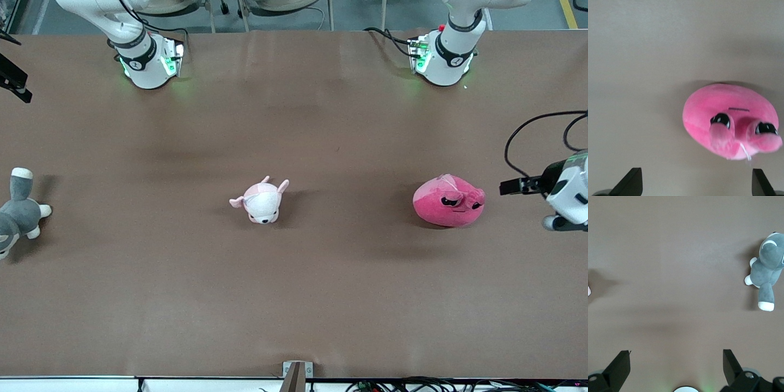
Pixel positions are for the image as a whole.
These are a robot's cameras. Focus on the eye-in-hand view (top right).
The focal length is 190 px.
up/down in my cam frame to face the pink toy at (731, 122)
Answer:
up
Teleop check — nudging the hand 18 centimetres forward, would it still be short of the pink toy at (731, 122)? Reply YES or NO.
Answer:
NO
Determine the left-right offset of the pink toy at (731, 122) from the fingertips.
Answer:
right: 4.4 centimetres
